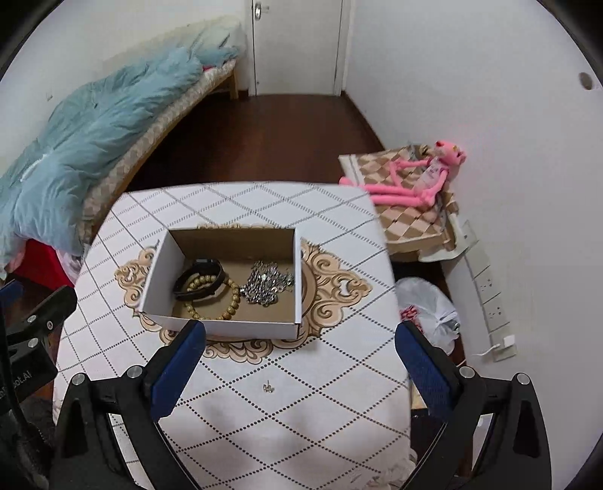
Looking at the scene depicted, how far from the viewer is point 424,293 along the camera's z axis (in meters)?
0.649

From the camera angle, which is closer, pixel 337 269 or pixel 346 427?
pixel 346 427

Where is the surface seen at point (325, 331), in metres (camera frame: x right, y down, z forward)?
(0.031, 0.094, 0.280)

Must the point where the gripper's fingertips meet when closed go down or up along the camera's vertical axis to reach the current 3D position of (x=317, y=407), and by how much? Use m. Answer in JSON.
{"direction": "down", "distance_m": 0.138}

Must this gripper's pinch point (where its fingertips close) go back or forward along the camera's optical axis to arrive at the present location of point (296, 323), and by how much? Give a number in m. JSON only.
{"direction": "forward", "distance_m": 0.084}

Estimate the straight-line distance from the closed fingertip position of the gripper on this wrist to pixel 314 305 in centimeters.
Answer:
17.2

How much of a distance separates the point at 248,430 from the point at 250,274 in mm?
207

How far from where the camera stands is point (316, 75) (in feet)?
5.805

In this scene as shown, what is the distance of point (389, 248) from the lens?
65.5 cm

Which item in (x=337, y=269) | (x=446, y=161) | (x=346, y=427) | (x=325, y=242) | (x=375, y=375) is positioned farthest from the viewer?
(x=446, y=161)

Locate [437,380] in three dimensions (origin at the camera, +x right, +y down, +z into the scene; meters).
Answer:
(0.050, 0.045, 0.065)

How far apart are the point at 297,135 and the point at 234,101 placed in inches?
39.54

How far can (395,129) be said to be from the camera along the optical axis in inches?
40.85

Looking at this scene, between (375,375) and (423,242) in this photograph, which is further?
(423,242)

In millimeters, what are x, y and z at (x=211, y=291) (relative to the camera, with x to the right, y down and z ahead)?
(-114, 45, 281)

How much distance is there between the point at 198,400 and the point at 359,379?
197 millimetres

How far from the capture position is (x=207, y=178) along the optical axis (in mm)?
1117

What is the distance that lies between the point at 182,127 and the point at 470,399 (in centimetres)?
209.5

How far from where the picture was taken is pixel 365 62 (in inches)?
48.56

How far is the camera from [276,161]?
1.212m

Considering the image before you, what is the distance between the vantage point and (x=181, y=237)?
0.940 ft

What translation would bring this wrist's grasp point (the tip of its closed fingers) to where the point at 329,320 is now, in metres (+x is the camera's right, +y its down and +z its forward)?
(0.036, 0.046, 0.158)

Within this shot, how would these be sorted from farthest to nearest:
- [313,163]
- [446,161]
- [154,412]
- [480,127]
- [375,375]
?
[313,163] > [446,161] > [480,127] > [375,375] > [154,412]

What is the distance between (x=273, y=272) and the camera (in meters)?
0.319

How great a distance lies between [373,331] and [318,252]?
0.140 meters

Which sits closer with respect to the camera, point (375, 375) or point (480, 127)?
point (375, 375)

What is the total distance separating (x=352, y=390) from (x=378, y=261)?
0.190 metres
